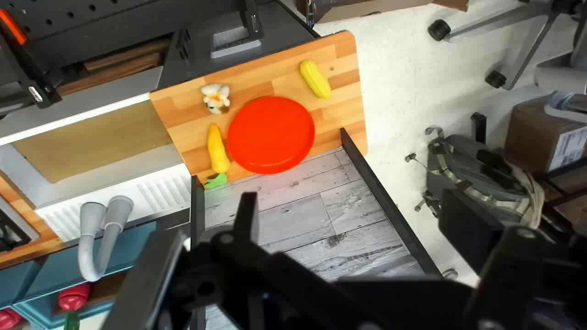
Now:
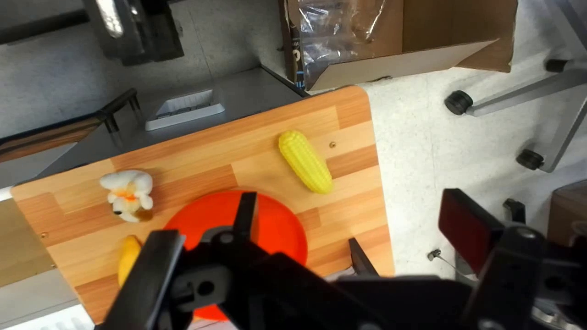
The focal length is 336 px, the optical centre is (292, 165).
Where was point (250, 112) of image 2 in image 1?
[283, 48]
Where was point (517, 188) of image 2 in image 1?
[484, 103]
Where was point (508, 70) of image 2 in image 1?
[465, 9]
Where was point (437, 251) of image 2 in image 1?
[413, 154]
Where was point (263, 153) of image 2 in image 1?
[291, 74]
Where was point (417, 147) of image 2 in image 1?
[402, 68]
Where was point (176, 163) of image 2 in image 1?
[239, 80]
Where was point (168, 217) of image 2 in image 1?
[236, 111]
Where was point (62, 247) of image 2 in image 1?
[175, 128]
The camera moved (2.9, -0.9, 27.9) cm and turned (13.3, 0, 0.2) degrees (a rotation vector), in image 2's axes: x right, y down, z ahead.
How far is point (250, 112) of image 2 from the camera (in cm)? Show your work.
Same point in image 1: (283, 48)
Lens distortion: small
Without the rotation = (283, 48) rotated by (-13.3, 0, -0.2) degrees = (283, 130)
Parallax in x = 283 - 250 = 33 px
Pixels from centre = 283 - 292 = -9 px
Depth = (focal length * move right - pixels from centre * move ahead) / parallax = (336 * 2.9 - (-9) * 27.9) / 33 = (974.4 - (-251.1)) / 33 = 1225.5 / 33 = 37.1 cm
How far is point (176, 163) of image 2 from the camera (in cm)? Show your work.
Same point in image 1: (239, 80)
Lens distortion: small
Without the rotation = (239, 80) rotated by (-13.3, 0, -0.2) degrees = (240, 160)
Parallax in x = 240 - 176 = 64 px
Pixels from centre = 240 - 292 = -52 px
Depth = (focal length * move right - pixels from centre * move ahead) / parallax = (336 * 2.9 - (-52) * 27.9) / 64 = (974.4 - (-1450.8)) / 64 = 2425.2 / 64 = 37.9 cm
